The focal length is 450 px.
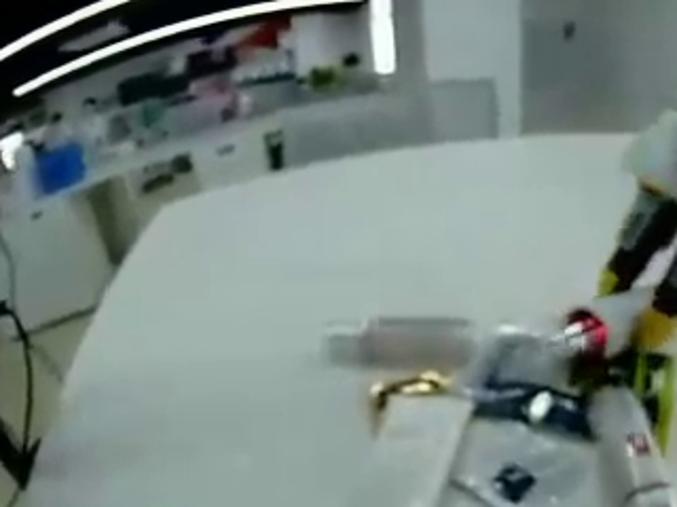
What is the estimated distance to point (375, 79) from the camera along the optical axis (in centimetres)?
431.4

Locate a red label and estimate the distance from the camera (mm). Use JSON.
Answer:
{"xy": [587, 332], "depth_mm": 289}

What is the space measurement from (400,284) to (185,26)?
5.646m

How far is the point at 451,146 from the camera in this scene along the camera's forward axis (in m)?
1.127

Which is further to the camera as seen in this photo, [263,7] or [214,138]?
[263,7]

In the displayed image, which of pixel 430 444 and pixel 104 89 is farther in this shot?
pixel 104 89

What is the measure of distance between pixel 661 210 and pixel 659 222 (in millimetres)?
11

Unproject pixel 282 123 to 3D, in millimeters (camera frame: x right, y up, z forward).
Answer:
(-177, 394, 1314)

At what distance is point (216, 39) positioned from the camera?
4952 mm

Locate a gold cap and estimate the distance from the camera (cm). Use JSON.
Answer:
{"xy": [411, 391], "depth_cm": 31.5}

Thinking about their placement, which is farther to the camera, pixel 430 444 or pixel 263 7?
pixel 263 7

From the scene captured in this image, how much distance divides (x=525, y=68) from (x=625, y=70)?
3.287 feet

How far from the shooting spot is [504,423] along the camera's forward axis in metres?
0.267

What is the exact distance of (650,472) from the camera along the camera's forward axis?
172mm

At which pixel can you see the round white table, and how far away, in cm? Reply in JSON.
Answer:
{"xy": [254, 248], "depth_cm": 65.4}

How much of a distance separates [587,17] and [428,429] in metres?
3.302

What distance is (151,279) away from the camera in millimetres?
634

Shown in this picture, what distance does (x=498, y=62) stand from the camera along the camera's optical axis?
2.657 meters

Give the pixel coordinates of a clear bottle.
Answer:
(400, 336)

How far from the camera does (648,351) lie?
293 mm

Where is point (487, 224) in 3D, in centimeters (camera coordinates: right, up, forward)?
(20.3, 4.3, 59.6)
